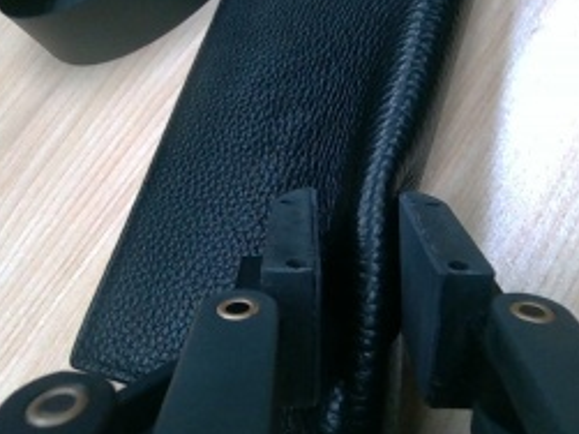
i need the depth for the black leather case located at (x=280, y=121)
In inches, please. 5.1 inches
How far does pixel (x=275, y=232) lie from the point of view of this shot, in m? 0.086 meters
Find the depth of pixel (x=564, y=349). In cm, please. 6.0 centimeters
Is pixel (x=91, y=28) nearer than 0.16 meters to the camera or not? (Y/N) N
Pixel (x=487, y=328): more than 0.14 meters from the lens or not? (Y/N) N
